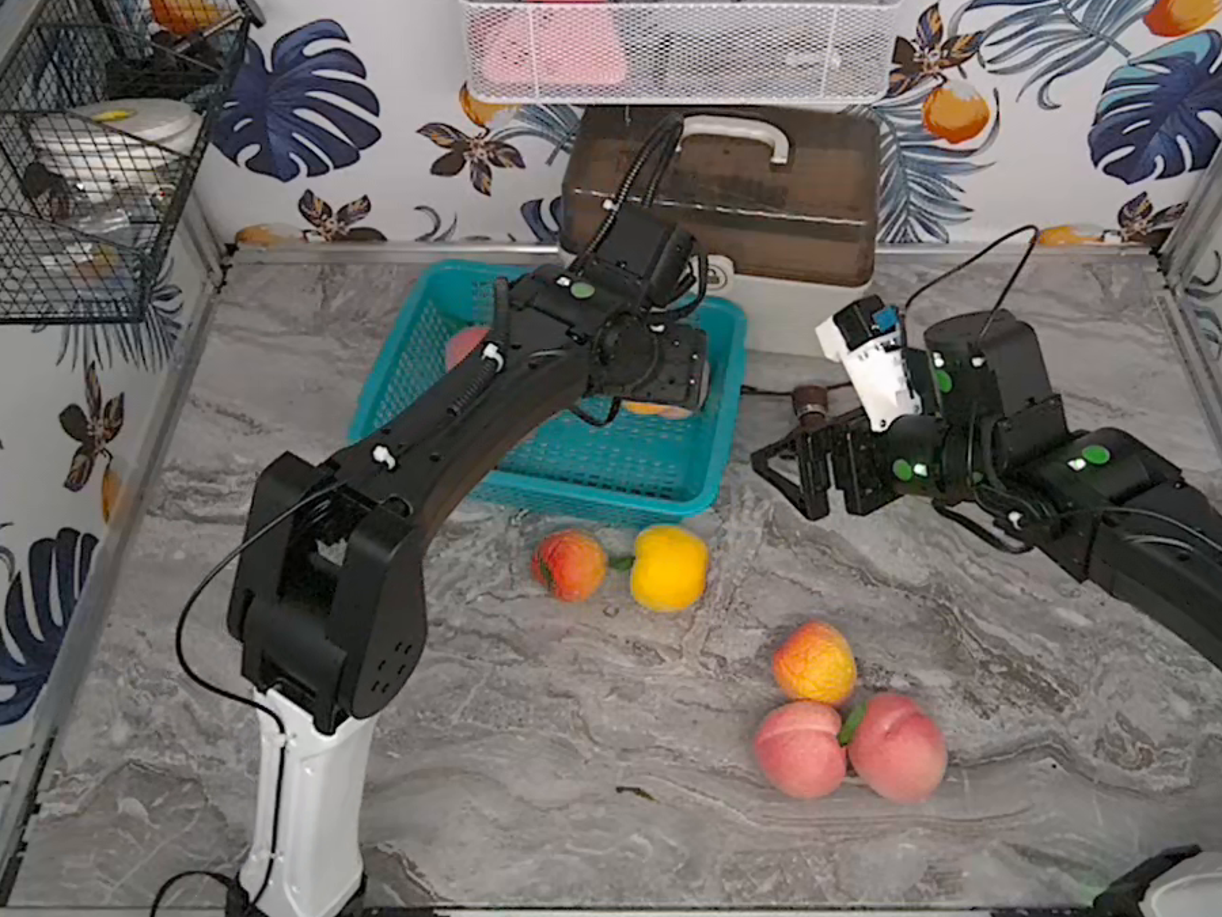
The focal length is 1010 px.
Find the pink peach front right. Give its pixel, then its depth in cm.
(896, 750), 80.0 cm
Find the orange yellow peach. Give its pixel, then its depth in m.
(815, 662), 0.855 m
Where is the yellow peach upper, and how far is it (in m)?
(670, 568), 0.914 m
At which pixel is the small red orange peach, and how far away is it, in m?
(569, 564), 0.911 m
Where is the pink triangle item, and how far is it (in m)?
(562, 34), 0.905 m
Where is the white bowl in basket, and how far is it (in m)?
(124, 155), 0.816 m
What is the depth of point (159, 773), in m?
0.86
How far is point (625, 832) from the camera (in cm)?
82.8
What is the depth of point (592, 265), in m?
0.73
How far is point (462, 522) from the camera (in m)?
1.00
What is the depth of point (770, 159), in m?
1.03
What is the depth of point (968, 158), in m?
1.18
